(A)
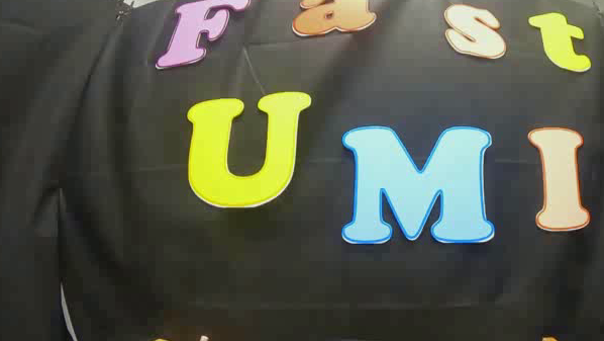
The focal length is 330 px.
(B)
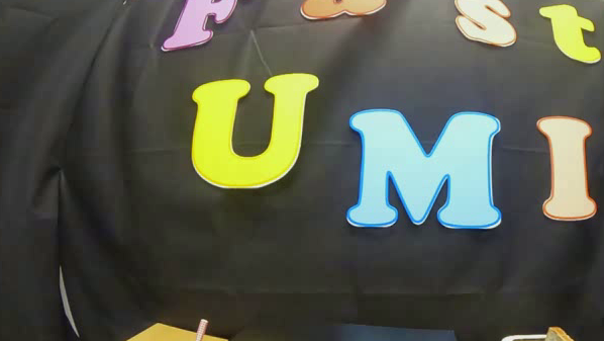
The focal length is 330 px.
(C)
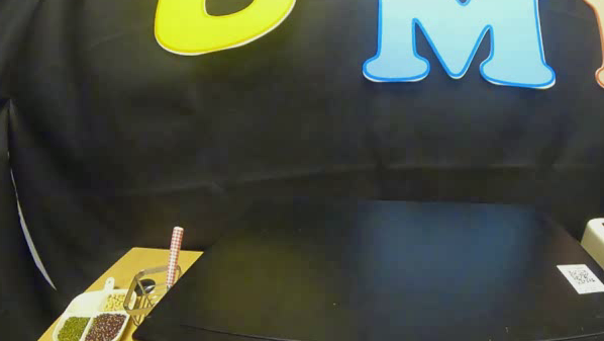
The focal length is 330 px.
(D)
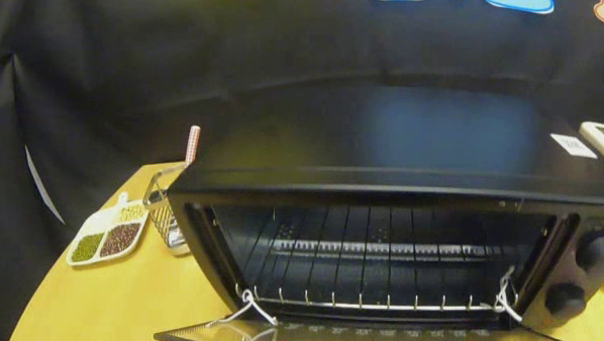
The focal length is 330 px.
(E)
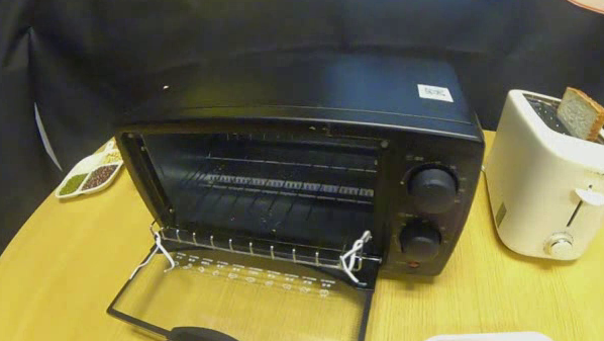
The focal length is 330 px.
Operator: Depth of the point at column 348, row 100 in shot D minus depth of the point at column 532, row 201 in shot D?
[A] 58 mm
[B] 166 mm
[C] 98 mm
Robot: B
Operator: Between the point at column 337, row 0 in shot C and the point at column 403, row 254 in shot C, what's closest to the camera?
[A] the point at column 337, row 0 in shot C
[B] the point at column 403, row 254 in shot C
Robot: B
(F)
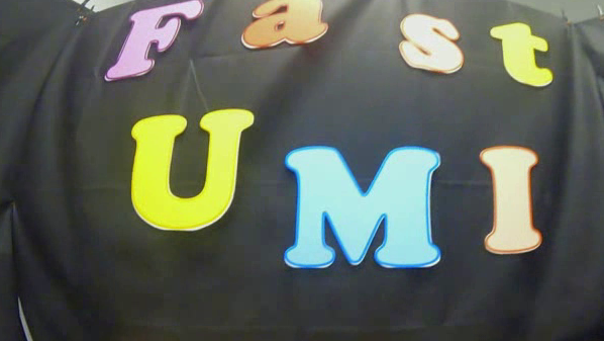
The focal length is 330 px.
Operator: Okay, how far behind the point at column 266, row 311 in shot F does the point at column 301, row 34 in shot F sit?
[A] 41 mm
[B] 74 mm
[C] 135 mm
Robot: C
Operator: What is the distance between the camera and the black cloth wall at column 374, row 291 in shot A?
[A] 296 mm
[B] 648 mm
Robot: B
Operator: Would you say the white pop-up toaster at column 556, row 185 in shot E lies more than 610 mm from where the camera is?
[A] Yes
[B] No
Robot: B
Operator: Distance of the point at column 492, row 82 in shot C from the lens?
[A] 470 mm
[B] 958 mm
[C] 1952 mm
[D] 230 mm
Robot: A
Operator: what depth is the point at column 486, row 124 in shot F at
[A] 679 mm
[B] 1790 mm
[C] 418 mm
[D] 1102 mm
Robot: A
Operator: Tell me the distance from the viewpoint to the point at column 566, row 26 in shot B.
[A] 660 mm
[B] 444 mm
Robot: A
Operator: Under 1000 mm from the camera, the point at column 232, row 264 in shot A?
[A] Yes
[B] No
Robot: A
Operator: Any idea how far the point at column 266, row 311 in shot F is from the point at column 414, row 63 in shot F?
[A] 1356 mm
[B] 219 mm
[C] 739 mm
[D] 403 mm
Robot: C
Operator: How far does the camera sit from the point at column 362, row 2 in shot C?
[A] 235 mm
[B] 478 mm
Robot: B
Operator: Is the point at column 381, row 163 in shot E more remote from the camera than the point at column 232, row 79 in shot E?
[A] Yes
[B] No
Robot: B
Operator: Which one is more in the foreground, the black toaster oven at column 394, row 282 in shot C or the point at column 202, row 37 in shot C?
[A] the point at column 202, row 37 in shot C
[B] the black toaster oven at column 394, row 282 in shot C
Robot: B
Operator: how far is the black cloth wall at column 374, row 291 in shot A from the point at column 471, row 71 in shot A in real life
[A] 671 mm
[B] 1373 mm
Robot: A
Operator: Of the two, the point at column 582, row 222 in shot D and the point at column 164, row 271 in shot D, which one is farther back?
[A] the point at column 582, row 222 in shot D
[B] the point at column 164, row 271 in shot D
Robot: B
